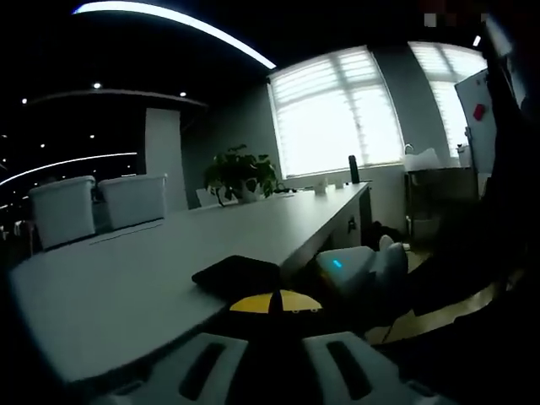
Can you tell me which is farther away, the point at column 293, row 107 or the plant at pixel column 240, row 173?
Answer: The point at column 293, row 107 lies farther out.
Depth of the point at column 247, row 247 from the viewer, in m? Round it.
Answer: Estimated at 0.2 m.
In this image, is the point at column 299, row 82 over 3.3 m away from the camera?
Answer: No
What is the direct line distance between the point at column 216, row 218 and the plant at pixel column 240, row 173, in m? Round it.
Answer: Straight line: 0.5 m.
